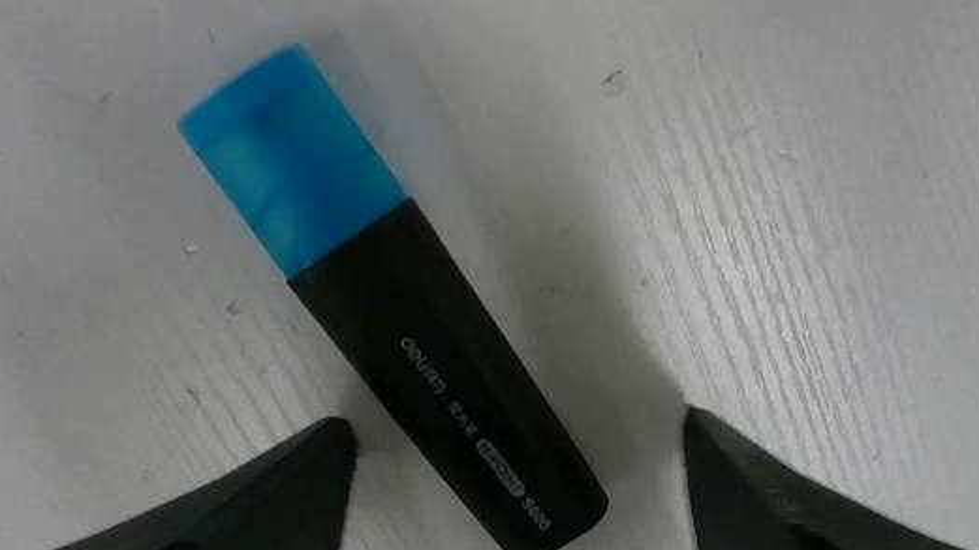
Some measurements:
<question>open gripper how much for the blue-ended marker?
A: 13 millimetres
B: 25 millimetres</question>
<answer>B</answer>
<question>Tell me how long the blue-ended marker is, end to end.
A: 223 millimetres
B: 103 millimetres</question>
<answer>B</answer>
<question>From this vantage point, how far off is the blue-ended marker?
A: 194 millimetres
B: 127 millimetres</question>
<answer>B</answer>
